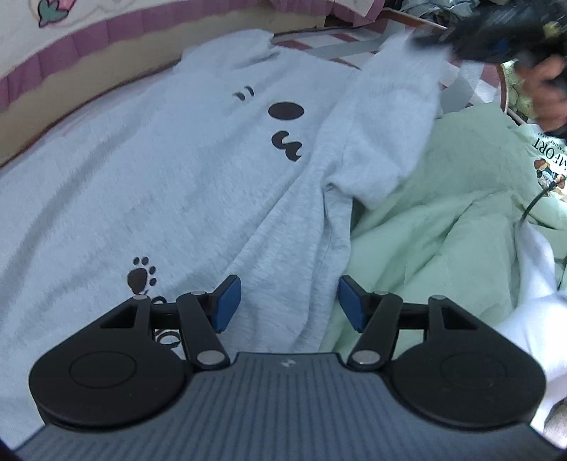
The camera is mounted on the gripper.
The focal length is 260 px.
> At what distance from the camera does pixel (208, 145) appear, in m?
0.250
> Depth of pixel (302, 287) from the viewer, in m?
0.167
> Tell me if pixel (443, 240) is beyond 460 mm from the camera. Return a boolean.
False
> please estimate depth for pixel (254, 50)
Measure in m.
0.369
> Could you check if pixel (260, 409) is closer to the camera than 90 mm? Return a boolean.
True
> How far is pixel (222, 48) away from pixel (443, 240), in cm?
44.1
